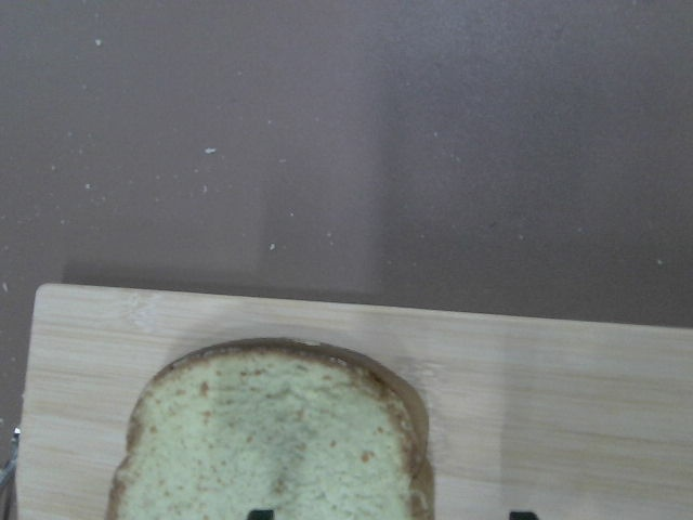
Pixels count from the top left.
camera proximity the surface at (514,109) vs the surface at (306,480): The surface at (306,480).
distance from camera to the surface at (186,345): 8 in.
camera range to the surface at (271,384): 6 in.
camera range to the surface at (11,299): 9 in.
straight-line distance the surface at (453,54) to the surface at (271,384): 6 in.
